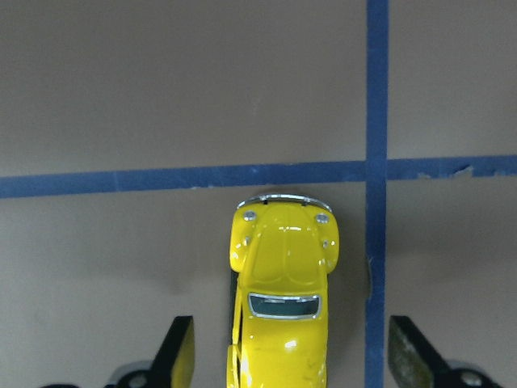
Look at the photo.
To center the yellow beetle car at (x=284, y=242) on the tool axis, the gripper moves 0 cm left and 4 cm up.
The yellow beetle car at (x=284, y=242) lies at roughly 15 cm from the camera.
